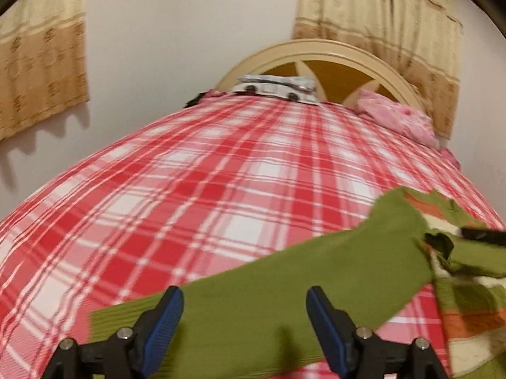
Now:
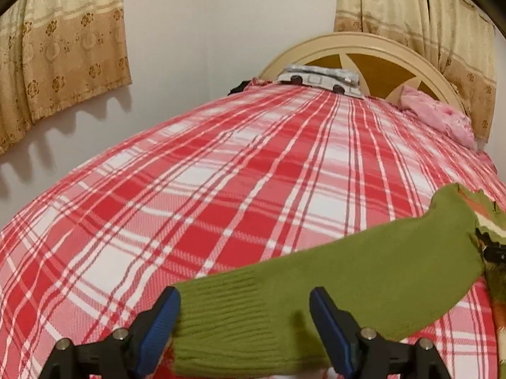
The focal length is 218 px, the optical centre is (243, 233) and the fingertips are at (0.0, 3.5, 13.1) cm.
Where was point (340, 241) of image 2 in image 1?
[253, 263]
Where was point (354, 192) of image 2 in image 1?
[277, 210]
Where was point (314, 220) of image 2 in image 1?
[225, 245]
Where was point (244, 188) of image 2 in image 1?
[165, 216]
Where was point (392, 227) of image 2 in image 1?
[317, 243]
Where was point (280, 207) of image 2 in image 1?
[193, 233]
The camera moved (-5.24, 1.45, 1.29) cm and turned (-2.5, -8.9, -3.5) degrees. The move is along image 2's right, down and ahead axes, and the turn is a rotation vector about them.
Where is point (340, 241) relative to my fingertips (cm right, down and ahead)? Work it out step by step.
Match in image 1: (253, 263)
Lens distortion: too large to triangulate
Depth by eye ≈ 17.3 cm
Right of the camera ≈ 8.2 cm
Down from the camera ≈ 0.7 cm
From the fingertips = (right, down, depth) - fingertips = (8.2, 0.7, 17.3) - (0.0, 3.5, 13.1) = (8.2, -2.8, 4.2) cm
Would closing now pinch that exact spot? no
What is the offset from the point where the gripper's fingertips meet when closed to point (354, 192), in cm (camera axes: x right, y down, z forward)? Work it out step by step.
Match in image 1: (277, 210)
Lens distortion: too large to triangulate
Depth by eye ≈ 24.0 cm
Right of the camera ≈ 13.7 cm
Down from the camera ≈ -5.0 cm
From the fingertips = (right, down, depth) - fingertips = (13.7, -5.0, 24.0) - (0.0, 3.5, 13.1) = (13.7, -8.5, 10.9) cm
Would closing now pinch that exact spot? no
